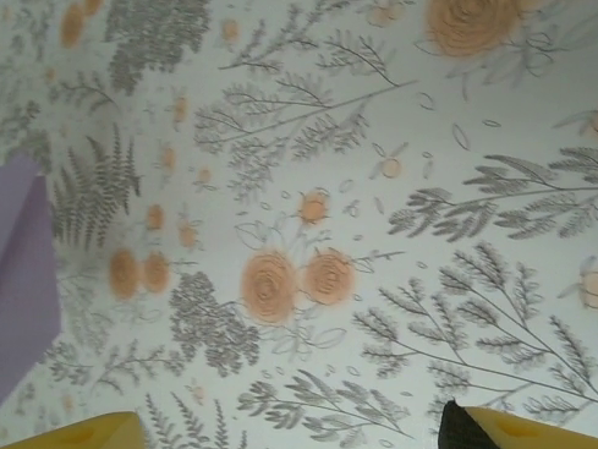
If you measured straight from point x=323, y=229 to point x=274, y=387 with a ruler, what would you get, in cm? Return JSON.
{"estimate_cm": 9.4}
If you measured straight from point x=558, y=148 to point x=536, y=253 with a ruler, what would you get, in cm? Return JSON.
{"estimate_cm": 4.2}
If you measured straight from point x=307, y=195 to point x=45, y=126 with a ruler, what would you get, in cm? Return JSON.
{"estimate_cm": 32.4}
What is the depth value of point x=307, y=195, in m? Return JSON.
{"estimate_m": 0.261}
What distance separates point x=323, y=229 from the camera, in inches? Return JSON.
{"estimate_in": 10.0}
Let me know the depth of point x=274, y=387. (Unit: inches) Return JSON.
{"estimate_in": 10.5}
